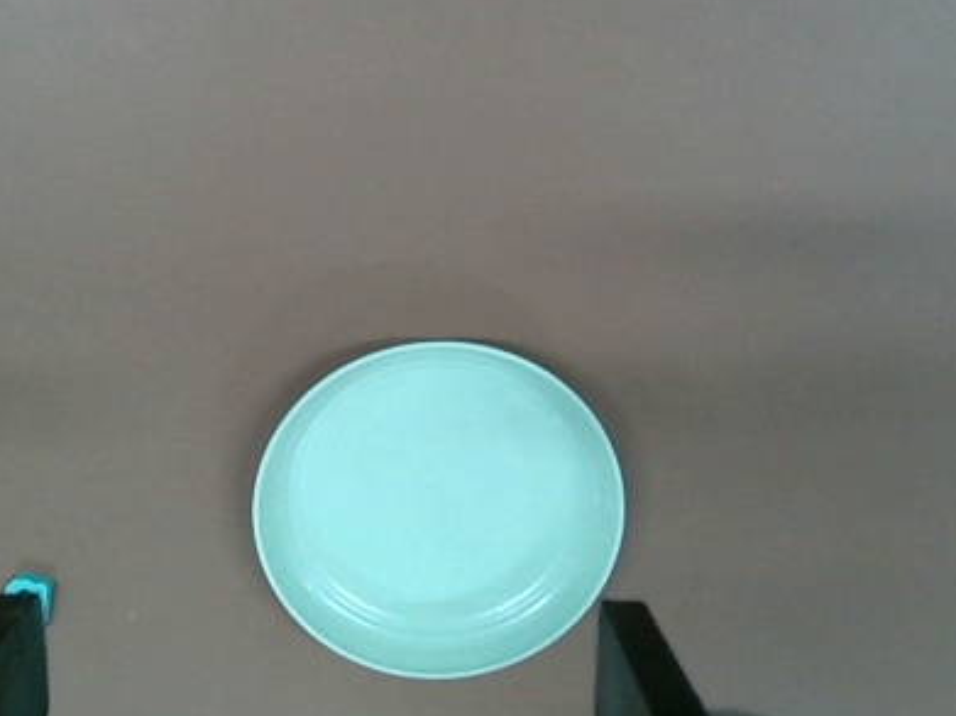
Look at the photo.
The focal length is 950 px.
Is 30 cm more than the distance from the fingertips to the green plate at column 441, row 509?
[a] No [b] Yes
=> a
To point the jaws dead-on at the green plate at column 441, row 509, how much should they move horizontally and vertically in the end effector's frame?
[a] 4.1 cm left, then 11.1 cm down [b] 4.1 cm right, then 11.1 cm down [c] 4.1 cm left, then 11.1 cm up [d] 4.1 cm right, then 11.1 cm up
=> b
